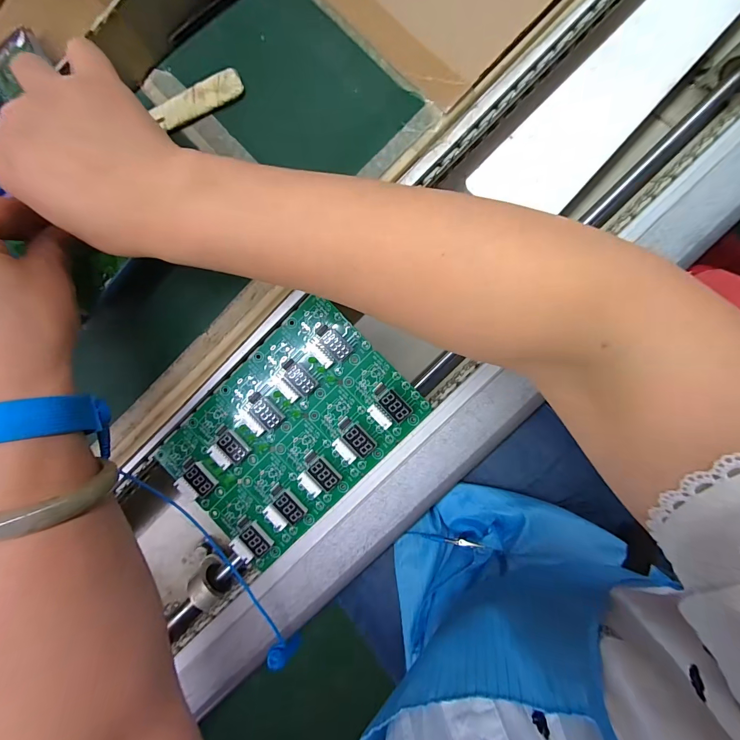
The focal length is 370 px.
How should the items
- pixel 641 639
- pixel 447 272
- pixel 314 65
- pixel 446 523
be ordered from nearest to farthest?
1. pixel 447 272
2. pixel 641 639
3. pixel 314 65
4. pixel 446 523

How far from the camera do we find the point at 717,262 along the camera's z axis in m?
0.865

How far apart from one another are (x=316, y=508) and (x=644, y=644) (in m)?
0.206

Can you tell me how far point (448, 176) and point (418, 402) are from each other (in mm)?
190

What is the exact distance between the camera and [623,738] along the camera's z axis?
0.525ft

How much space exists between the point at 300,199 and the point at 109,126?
0.341ft

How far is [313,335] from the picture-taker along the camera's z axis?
0.275m

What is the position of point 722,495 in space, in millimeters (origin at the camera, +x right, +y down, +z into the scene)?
(111, 40, 115)

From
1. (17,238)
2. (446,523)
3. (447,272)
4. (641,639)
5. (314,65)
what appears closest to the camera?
(447,272)

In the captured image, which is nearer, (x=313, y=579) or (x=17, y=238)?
(x=17, y=238)

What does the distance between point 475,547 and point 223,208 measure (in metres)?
0.389

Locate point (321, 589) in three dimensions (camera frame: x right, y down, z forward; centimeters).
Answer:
(-3.6, 16.2, 27.1)

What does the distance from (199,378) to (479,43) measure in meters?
0.308

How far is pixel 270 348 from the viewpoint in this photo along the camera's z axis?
28.0cm

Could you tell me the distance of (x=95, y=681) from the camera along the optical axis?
0.190m

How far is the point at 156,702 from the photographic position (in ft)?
0.675

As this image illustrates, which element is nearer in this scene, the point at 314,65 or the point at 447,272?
the point at 447,272

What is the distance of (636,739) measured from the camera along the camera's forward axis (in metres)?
0.155

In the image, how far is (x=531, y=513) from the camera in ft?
1.242

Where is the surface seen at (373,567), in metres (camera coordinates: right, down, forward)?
(0.004, 0.237, 0.439)

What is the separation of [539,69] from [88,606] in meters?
0.447

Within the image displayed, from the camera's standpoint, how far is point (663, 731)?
0.487 ft
